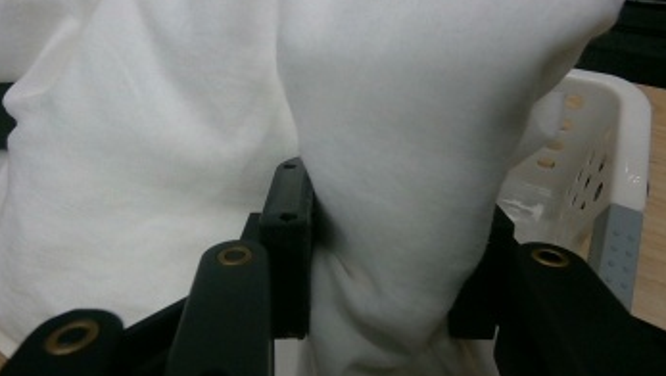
What's the range from the camera to the point at (329, 198)?
=> The point at (329, 198) sits about 0.086 metres away.
Of the point at (471, 16) and the point at (62, 192), which is a longer way from the camera?
=> It would be the point at (62, 192).
Let me know the depth of the point at (45, 12).
=> Its depth is about 0.124 metres.
What is the Euclidean distance between the point at (20, 258) and the point at (471, 16)?
=> Just about 0.130 metres.
The point at (62, 192) is how far from the point at (64, 87)?
=> Roughly 0.032 metres.
Distance of the point at (20, 258) from the lens?
=> Close to 0.116 metres.
